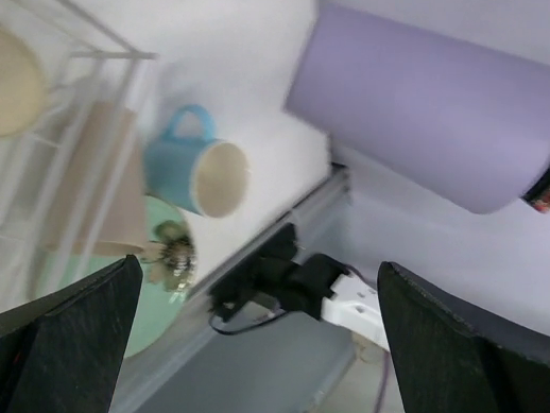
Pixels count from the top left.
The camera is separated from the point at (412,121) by 20.2 cm.
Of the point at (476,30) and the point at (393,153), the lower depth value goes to the point at (393,153).
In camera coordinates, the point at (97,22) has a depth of 39.7 cm.
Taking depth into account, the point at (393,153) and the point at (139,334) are 40.3 cm apart.
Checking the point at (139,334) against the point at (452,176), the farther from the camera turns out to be the point at (139,334).
